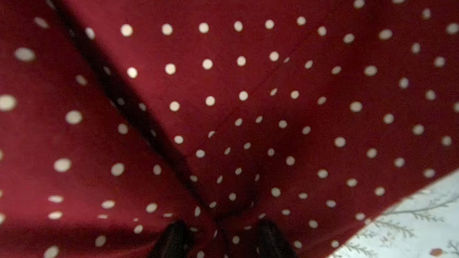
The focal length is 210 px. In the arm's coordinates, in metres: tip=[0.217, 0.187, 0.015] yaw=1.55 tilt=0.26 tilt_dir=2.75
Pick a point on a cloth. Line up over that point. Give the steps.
Cloth: pixel (314, 69)
Where the gripper would land: (226, 234)
Gap right in the image ≈ 0.039 m
Gap up in the image ≈ 0.069 m
Image right, in the arm's axes = (cos(yaw), sin(yaw)) = (cos(1.55), sin(1.55)) = (0.021, 1.000)
Image up, in the arm's axes = (-sin(yaw), cos(yaw)) = (-1.000, 0.021)
Move = gap right · image right + gap up · image up = 0.039 · (0.021, 1.000) + 0.069 · (-1.000, 0.021) = (-0.068, 0.040) m
Target = tip + move = (0.217, 0.187) + (-0.068, 0.040) = (0.149, 0.227) m
Distance to move = √((-0.068)² + 0.040²) = 0.079 m
Already lined up (within 0.02 m)? 0.079 ≥ 0.02, so no
